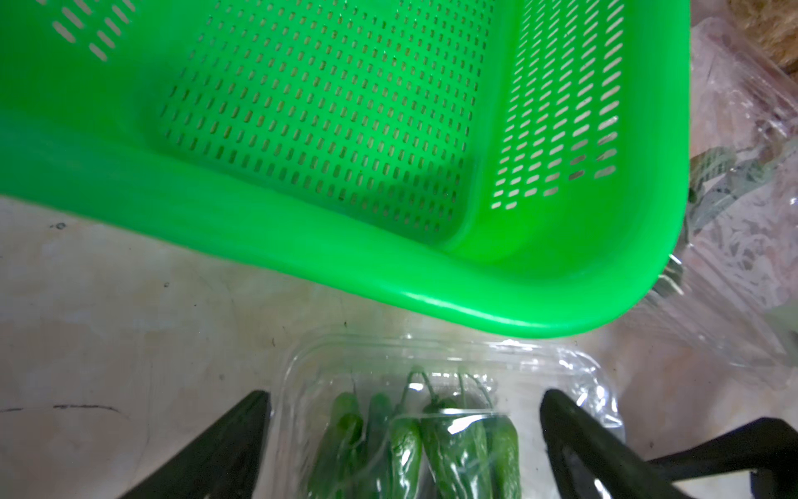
end effector lateral offset to the container at (364, 366): left 2.0 cm
gripper-frame in-plane end effector move to the green basket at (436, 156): right 2.3 cm / up 5.5 cm
the container at (364, 366) distance along gripper axis: 4.4 cm
the green basket distance from lens: 17.7 cm
